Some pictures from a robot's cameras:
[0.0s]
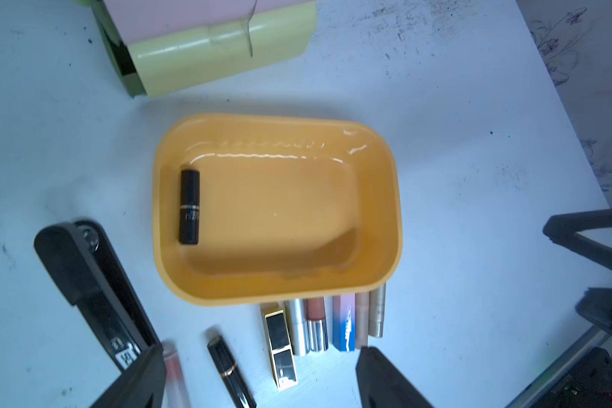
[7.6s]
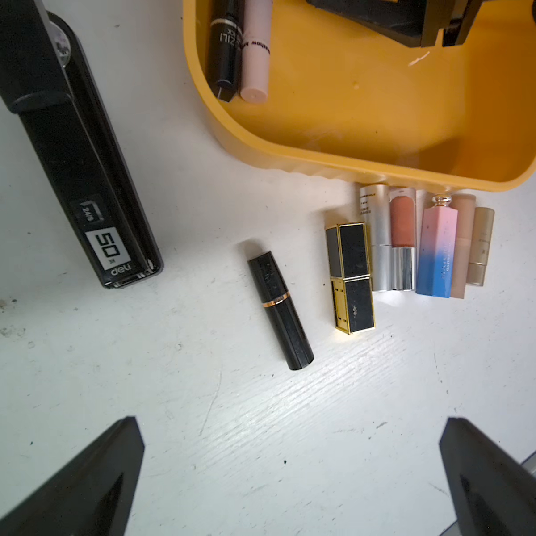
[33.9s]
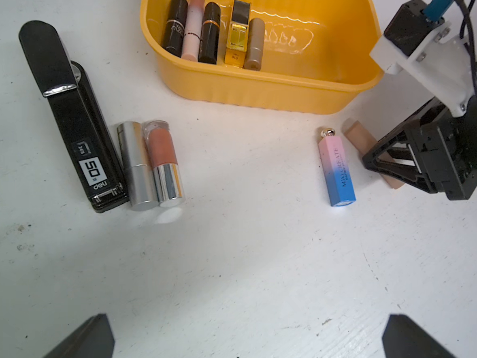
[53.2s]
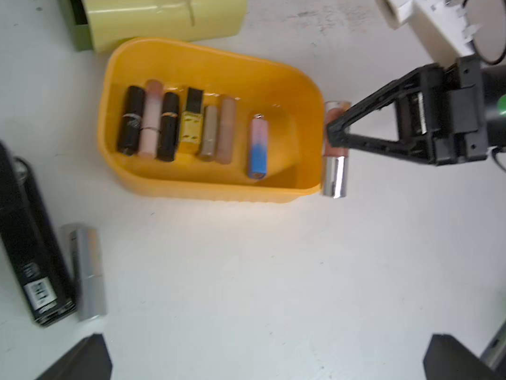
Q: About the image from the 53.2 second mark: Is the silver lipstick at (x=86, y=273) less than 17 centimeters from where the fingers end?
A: no
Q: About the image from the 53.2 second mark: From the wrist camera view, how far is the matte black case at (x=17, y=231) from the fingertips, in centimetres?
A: 25.6 centimeters
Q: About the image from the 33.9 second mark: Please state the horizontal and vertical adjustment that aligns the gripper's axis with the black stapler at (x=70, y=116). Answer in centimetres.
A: left 14.6 centimeters / up 3.0 centimeters
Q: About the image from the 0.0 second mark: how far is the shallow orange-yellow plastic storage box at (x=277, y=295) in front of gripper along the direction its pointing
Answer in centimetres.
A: 11.8 centimeters
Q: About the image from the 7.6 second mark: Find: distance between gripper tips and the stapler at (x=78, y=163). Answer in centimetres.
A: 15.0 centimeters
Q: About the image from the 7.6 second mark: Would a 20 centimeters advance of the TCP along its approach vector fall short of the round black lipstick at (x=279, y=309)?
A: no
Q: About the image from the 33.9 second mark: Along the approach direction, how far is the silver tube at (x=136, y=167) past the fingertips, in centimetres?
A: 15.2 centimeters
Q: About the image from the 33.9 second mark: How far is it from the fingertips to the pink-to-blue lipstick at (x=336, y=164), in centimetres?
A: 21.4 centimeters
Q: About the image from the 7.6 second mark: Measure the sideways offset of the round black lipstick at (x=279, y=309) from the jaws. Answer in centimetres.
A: left 1.5 centimeters
